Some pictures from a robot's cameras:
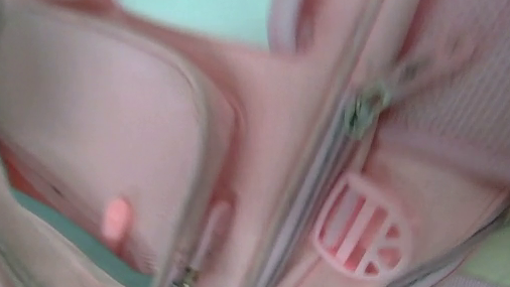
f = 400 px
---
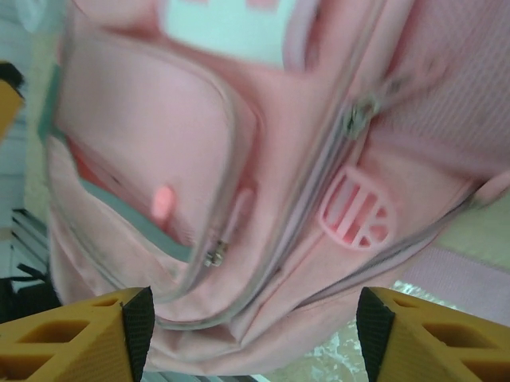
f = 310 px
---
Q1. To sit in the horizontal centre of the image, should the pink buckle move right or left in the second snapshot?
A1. Left.

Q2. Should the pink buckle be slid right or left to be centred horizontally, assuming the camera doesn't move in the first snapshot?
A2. Left.

